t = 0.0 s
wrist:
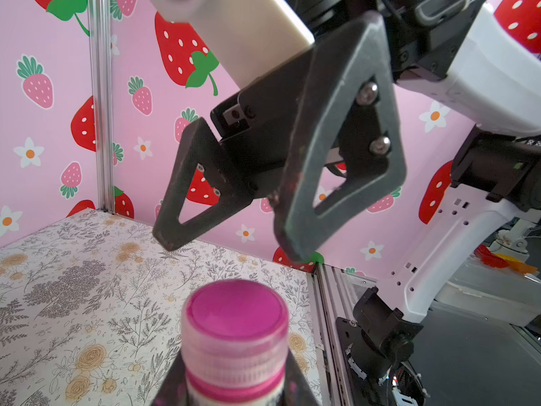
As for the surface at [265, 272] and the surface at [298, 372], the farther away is the surface at [265, 272].
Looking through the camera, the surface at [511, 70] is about 0.227 m away.
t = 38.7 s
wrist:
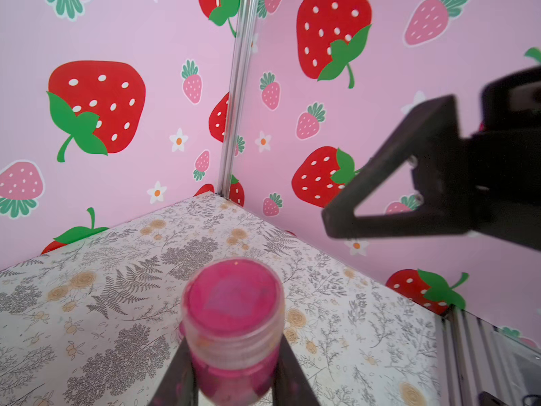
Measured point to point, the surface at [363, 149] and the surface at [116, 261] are 0.594 m apart.
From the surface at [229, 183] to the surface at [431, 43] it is 0.598 m.
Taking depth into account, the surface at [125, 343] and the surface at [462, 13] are 0.738 m apart.
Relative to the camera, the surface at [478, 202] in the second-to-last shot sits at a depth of 0.319 m.
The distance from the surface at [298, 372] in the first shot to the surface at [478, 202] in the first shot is 0.356 m.
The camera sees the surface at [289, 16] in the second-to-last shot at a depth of 0.100 m.
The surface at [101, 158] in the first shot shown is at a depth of 0.626 m.
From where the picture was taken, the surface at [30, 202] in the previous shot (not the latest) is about 0.464 m away.
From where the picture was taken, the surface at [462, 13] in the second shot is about 0.435 m away.
